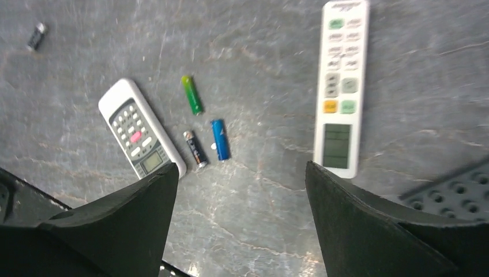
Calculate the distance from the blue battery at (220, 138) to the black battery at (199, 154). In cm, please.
Around 3.0 cm.
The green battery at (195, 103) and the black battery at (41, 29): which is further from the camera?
The black battery.
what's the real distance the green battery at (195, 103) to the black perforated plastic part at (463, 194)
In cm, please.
Around 24.8 cm.
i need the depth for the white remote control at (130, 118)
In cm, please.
Around 27.9 cm.
